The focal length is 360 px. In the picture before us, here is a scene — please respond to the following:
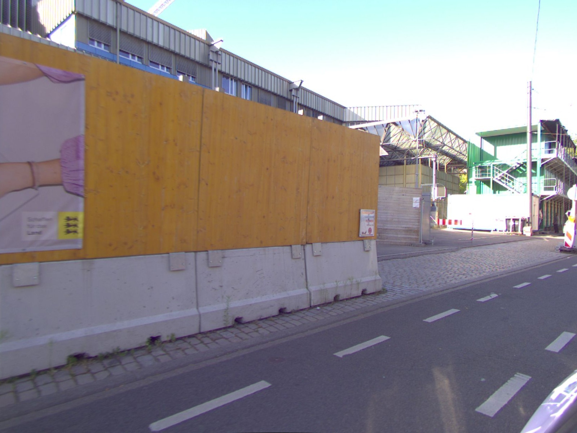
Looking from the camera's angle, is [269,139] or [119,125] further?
[269,139]

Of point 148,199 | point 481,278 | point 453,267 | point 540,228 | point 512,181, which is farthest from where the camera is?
point 512,181

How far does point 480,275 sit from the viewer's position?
9415 mm

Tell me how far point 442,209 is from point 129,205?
3410cm

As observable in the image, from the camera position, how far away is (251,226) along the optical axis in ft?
17.0

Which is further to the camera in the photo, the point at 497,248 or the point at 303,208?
the point at 497,248

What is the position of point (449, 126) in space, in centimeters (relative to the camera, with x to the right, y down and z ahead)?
(1432, -768, 3219)

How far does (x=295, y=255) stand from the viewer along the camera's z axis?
18.8 feet

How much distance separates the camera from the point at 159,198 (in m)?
4.20

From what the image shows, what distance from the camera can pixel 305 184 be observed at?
585 centimetres

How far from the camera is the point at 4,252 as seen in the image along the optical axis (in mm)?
3229

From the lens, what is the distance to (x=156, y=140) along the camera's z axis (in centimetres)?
412

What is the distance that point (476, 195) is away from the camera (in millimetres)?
29610

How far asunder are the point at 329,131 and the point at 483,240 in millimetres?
17116

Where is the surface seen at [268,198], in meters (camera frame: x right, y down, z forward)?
(-0.31, -0.26, 5.35)

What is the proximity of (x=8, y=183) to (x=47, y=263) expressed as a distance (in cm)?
81

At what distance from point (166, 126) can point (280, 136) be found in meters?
1.80

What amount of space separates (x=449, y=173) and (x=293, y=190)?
1662 inches

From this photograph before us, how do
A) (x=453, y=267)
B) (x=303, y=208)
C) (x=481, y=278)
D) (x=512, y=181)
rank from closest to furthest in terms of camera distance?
(x=303, y=208) → (x=481, y=278) → (x=453, y=267) → (x=512, y=181)

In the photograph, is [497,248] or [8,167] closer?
[8,167]

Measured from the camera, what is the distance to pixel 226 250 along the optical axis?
4.87 metres

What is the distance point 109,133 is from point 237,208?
1869mm

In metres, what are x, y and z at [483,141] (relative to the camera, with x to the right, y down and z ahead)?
(18.07, -6.72, 33.82)
